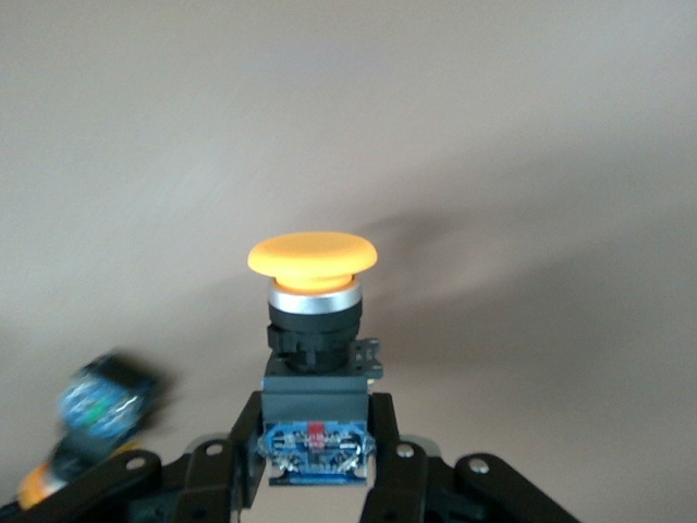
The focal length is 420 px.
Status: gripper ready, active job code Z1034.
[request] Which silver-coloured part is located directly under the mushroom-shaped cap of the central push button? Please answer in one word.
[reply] Ring
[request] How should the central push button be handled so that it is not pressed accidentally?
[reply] Hold it by the sides of its body and avoid pushing on the cap.
[request] Report the depth value at the point at (530, 369). Report lengths in inches.
[reply] 8.7 in
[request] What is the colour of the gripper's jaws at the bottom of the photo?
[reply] The gripper's jaws are black.
[request] Which is nearer in depth, the yellow button @ (313, 328) or the point at (123, 439)?
[reply] The yellow button @ (313, 328)
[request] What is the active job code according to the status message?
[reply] Job code Z1034
